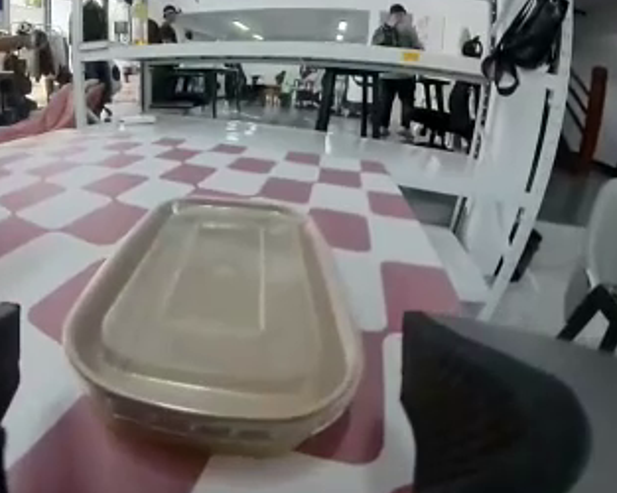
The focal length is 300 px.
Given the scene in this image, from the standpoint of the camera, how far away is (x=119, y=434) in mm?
108

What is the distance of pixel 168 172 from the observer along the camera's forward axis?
39.2 cm

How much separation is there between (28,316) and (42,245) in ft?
0.301

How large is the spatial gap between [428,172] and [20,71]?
5.569 m

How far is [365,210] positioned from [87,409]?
333 mm

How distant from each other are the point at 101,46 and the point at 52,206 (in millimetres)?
1230

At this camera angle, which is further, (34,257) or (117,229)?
(117,229)

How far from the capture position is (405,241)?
0.318 metres

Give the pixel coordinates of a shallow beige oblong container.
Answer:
[213, 320]

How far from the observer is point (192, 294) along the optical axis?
18.0cm

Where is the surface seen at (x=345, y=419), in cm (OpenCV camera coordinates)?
(2.2, 8.4, 15.0)

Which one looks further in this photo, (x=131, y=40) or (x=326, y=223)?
(x=131, y=40)

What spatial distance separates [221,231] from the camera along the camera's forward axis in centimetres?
25.1

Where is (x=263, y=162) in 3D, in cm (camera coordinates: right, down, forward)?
(-7.2, -14.0, 49.0)

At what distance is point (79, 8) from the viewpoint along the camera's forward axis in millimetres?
795

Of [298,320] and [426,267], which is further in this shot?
[426,267]

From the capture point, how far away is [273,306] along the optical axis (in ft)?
0.618

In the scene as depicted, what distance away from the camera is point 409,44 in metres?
3.092
